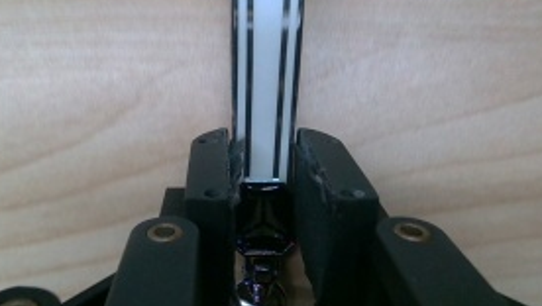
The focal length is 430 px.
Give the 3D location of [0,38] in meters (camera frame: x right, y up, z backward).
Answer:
(-0.077, 0.033, -0.113)

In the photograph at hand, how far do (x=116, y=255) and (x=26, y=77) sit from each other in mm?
56

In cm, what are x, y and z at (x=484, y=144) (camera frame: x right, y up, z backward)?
(5.5, 0.2, -11.7)

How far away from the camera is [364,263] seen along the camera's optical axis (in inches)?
3.10

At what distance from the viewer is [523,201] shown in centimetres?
11.7

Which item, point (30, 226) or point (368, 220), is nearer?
point (368, 220)

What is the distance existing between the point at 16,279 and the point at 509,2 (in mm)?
153

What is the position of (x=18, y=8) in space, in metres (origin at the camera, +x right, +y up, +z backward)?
(-0.072, 0.041, -0.114)

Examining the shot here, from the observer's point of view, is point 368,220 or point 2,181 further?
point 2,181

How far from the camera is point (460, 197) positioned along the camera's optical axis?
11.7 cm

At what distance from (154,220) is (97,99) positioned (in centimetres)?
5.6

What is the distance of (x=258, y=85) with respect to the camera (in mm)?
88

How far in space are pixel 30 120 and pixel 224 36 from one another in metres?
0.059

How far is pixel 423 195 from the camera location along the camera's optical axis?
11.6 cm

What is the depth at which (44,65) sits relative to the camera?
0.372 ft

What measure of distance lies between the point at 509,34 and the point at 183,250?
0.104 metres

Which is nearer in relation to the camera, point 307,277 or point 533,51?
point 307,277

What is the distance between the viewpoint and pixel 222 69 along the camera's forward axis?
0.379 ft

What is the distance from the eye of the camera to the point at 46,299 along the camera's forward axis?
5.9 cm

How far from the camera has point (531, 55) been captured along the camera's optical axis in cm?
11.9

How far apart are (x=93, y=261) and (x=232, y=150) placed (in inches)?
2.14
